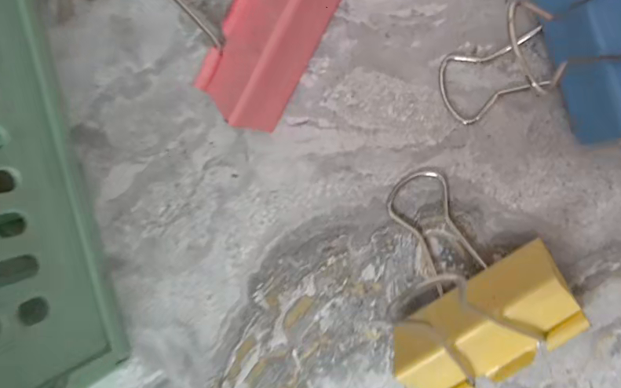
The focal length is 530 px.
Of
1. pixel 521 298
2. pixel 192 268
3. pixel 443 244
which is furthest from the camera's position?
pixel 192 268

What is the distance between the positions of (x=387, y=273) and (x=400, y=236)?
12mm

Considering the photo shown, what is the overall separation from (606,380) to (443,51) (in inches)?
4.02

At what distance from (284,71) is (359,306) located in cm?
7.1

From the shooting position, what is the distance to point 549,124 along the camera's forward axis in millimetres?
140

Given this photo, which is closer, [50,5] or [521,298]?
[521,298]

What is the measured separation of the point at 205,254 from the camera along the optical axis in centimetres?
18.7

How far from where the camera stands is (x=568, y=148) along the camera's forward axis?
0.456ft

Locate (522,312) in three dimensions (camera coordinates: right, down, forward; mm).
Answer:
(58, 30, 137)

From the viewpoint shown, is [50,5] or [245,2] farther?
[50,5]

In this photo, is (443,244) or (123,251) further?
(123,251)

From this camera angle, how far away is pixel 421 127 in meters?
0.155

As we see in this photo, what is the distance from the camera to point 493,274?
0.473ft

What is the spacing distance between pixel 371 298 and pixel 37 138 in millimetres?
114

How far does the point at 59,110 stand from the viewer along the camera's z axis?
0.645ft

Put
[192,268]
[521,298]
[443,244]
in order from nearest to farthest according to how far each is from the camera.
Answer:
[521,298] < [443,244] < [192,268]

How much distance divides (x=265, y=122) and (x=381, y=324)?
6.8 cm

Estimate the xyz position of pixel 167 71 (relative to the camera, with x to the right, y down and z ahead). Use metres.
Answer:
(-0.043, -0.038, 0.184)

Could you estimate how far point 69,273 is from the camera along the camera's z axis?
0.620ft

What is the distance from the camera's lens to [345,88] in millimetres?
162

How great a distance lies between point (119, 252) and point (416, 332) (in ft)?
0.342

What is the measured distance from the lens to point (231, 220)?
7.16 inches

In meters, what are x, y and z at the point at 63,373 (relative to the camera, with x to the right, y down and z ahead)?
(-0.068, 0.048, 0.180)
